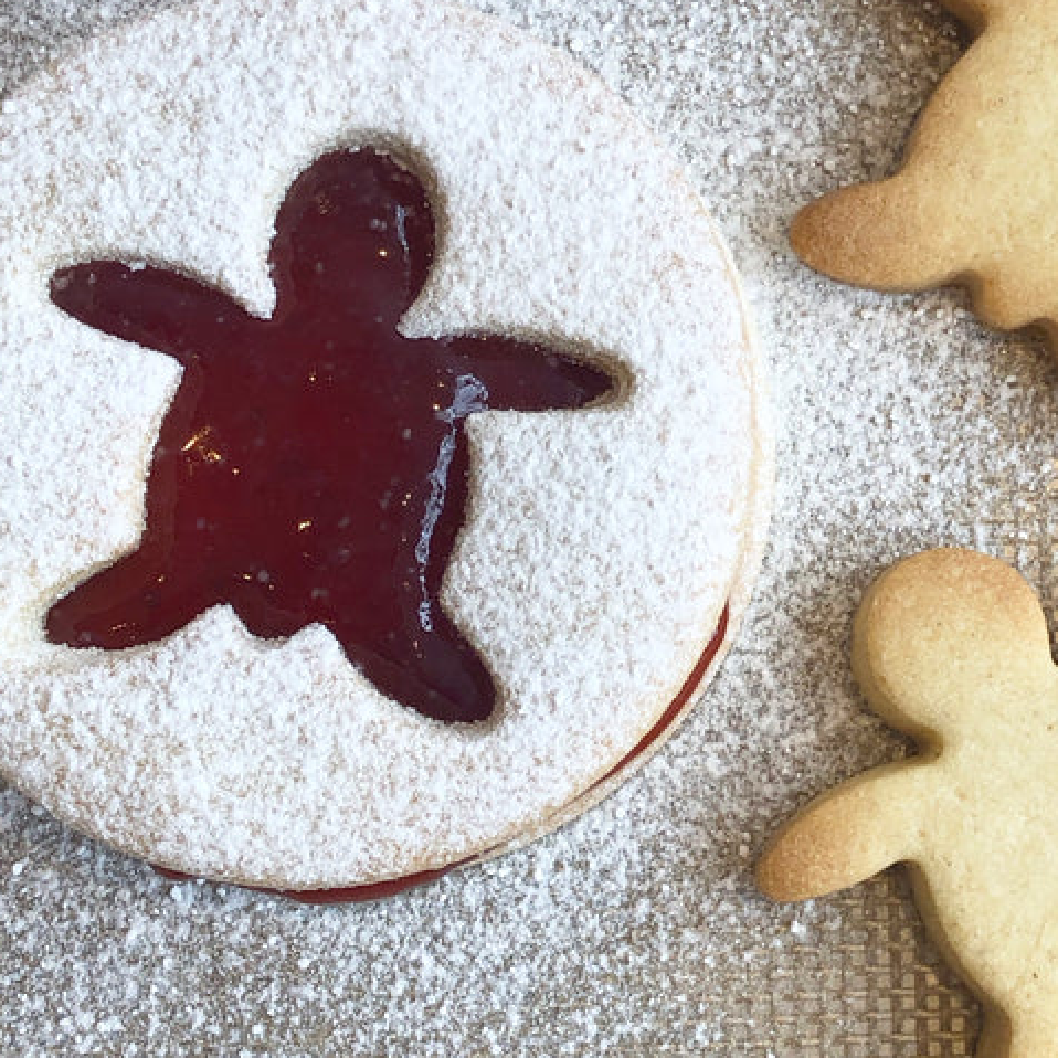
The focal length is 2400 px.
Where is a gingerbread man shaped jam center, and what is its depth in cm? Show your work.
Pixel: (312, 440)
Opposite edges: (286, 635), (347, 153)
Size in the image = √((347 - 286)² + (635 - 153)²) = 486 px
Real size ≈ 3.7 cm
Depth = focal length × real size / size in the image = 2400 × 3.7 / 486 = 18.3 cm
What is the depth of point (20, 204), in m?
0.186
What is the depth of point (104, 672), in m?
0.184
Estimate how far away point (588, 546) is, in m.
0.184
